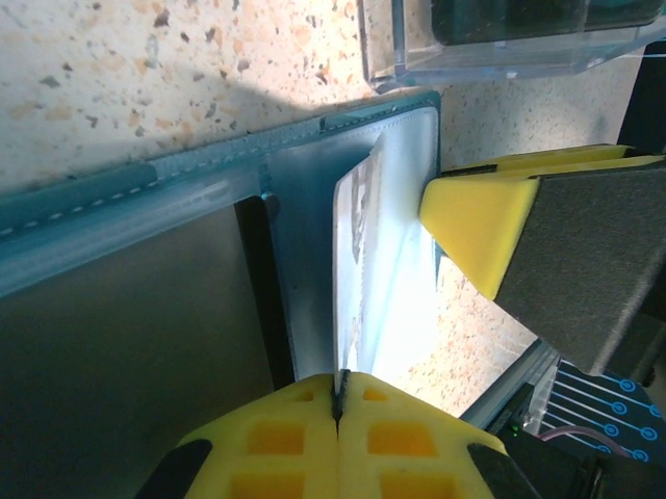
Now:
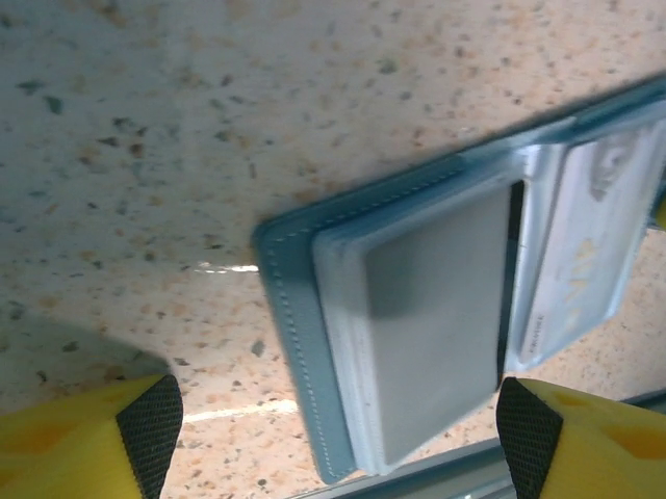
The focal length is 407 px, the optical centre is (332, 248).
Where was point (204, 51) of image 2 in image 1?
out of view
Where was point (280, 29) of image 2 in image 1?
out of view
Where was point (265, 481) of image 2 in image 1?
out of view
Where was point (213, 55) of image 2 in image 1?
out of view
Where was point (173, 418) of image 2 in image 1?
on the gripper
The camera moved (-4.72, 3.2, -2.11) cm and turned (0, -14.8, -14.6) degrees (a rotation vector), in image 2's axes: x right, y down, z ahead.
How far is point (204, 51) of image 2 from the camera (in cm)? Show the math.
Match in image 1: out of view, so can't triangulate
Estimated depth ~ 6.9 cm
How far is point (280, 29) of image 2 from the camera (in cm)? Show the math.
Match in image 1: out of view, so can't triangulate
Estimated depth ~ 7.3 cm
